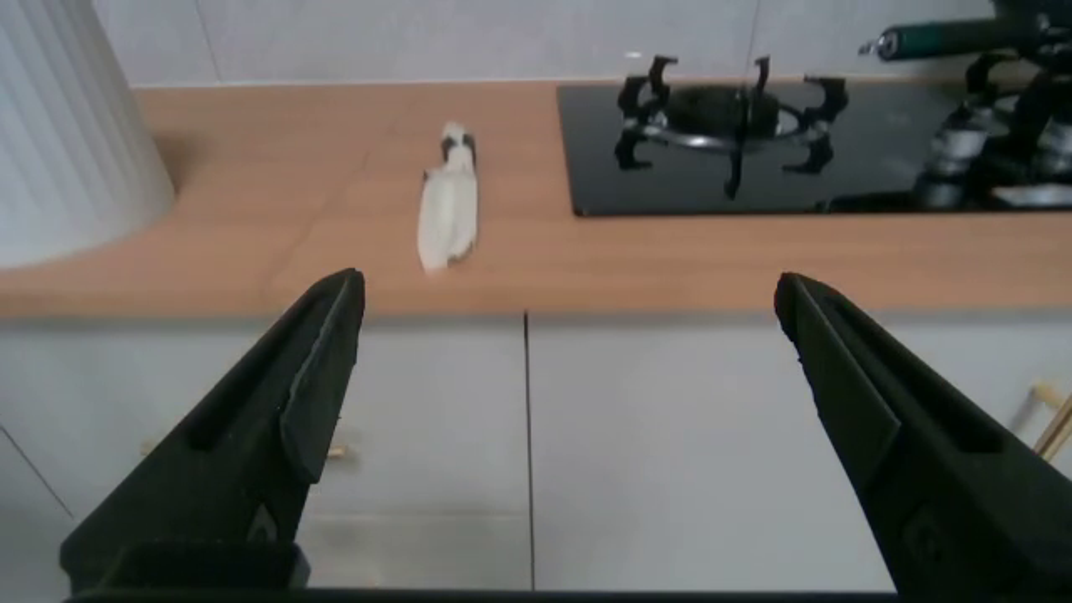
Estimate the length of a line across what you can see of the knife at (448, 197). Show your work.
True size ≈ 4.5 cm
Endpoints: (420, 196), (477, 199)
Size in the image = √((477 − 420)² + (199 − 196)²) = 57 px
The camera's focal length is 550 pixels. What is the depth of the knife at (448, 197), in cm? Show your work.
Distance = focal length × true size ÷ size in the image = 550 × 4.5 ÷ 57 = 43.4 cm
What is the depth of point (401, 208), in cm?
43.3
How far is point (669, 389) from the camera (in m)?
0.400
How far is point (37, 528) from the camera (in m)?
0.522
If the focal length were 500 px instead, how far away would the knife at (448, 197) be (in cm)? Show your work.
Distance = focal length × true size ÷ size in the image = 500 × 4.5 ÷ 57 = 39.5 cm
